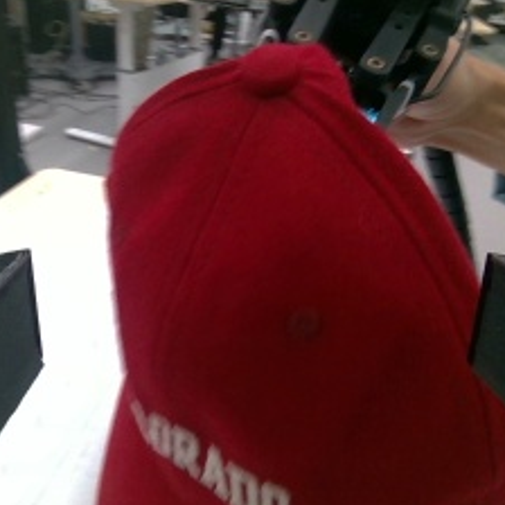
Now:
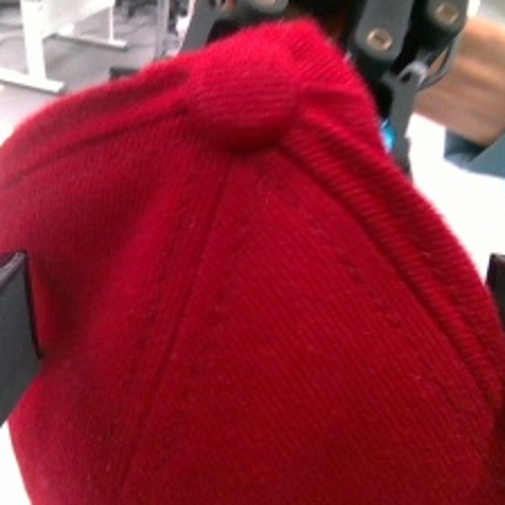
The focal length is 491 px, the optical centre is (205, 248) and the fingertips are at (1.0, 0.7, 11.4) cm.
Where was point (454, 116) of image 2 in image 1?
[496, 156]
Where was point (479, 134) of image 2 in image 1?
out of view
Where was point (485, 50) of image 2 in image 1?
out of view
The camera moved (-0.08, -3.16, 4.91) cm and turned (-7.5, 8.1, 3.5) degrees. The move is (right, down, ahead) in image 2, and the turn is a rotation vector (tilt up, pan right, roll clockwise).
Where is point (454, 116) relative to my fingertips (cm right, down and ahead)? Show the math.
Match in image 1: (496, 156)
Lens distortion: small
Without the rotation = (496, 156) rotated by (7.5, -8.1, -3.5) degrees = (409, 81)
Shift in x = 409 − 454 = -45 px
Pixels from centre = 409 − 205 = 204 px
Depth = (focal length × move right − pixels from centre × move ahead) / shift = (491 × (-0.08) − 204 × 4.91) / (-45) = (-39.28 − 1001.64) / (-45) = -1040.92 / (-45) = 23.1 cm
Right of the camera = (x − centre x) × depth / focal length = (454 − 205) × 23.1 / 491 = 11.7 cm
Down from the camera = (y − centre y) × depth / focal length = (116 − 248) × 23.1 / 491 = -6.2 cm
From the fingertips = (right, down, depth) − fingertips = (11.7, -6.2, 23.1) − (1.0, 0.7, 11.4) = (10.7, -6.9, 11.7) cm
Between the fingers? no
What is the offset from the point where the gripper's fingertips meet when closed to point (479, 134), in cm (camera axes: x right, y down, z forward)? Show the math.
Match in image 1: out of view, so can't triangulate
Estimated depth ≈ 23.6 cm
Right of the camera = (x − centre x) × depth / focal length = (479 − 205) × 23.6 / 491 = 13.2 cm
Down from the camera = (y − centre y) × depth / focal length = (134 − 248) × 23.6 / 491 = -5.5 cm
From the fingertips = (right, down, depth) − fingertips = (13.2, -5.5, 23.6) − (1.0, 0.7, 11.4) = (12.2, -6.2, 12.2) cm
Between the fingers? no
